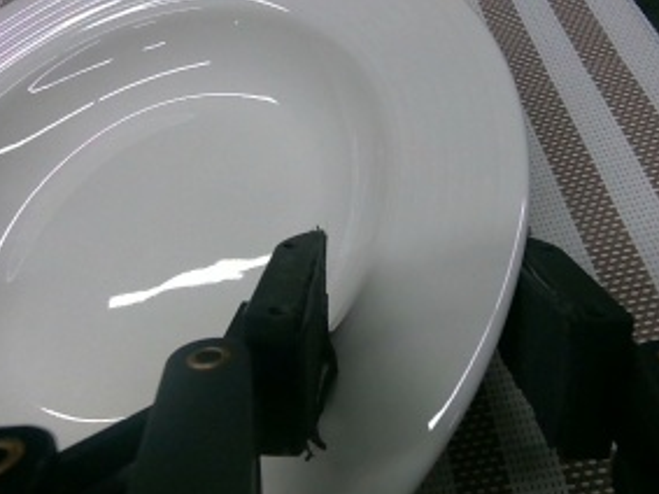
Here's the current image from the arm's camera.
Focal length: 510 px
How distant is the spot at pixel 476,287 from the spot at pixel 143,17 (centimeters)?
~15.4 cm
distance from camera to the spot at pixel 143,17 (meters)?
~0.175 m
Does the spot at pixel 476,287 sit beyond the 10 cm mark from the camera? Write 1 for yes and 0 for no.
0
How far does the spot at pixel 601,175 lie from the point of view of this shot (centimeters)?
~13.4 cm
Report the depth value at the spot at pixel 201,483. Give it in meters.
~0.050 m
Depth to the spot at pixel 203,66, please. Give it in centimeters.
~17.5 cm
